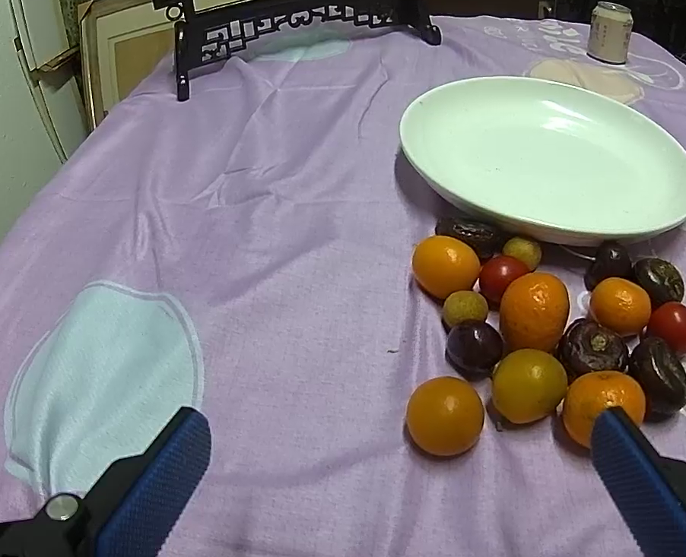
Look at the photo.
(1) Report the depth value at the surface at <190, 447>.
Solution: 10.3 cm.
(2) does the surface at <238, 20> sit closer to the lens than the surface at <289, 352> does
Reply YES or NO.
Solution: NO.
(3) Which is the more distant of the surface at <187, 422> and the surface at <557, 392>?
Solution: The surface at <557, 392>.
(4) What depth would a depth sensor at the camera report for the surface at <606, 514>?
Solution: 16.6 cm.
